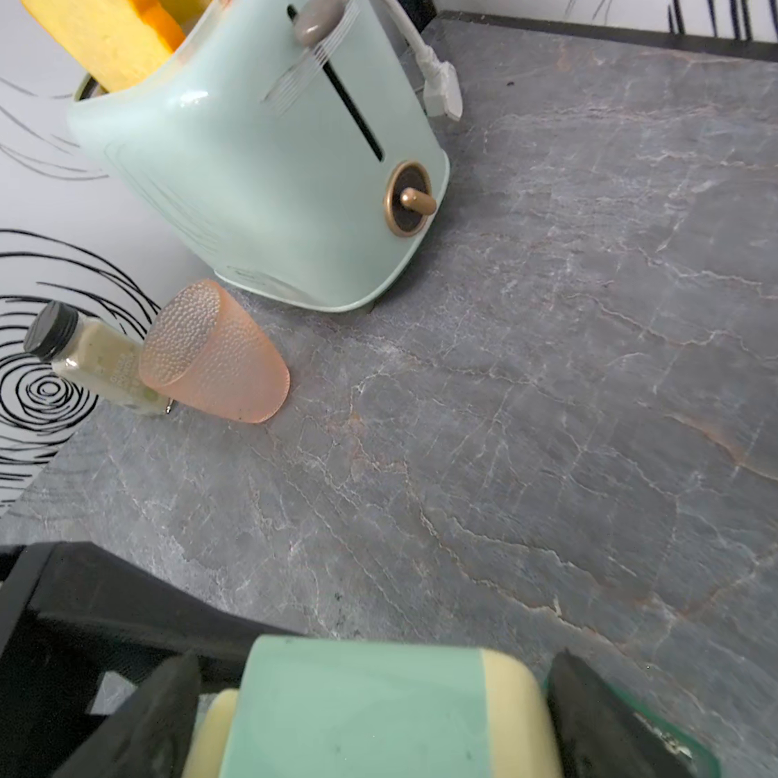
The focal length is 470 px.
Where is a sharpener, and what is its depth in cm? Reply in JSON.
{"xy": [353, 750], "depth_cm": 8.2}
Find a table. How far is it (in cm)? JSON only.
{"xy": [657, 361], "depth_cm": 21.5}
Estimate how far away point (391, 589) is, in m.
0.238
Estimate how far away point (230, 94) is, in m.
0.207
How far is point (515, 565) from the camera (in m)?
0.211
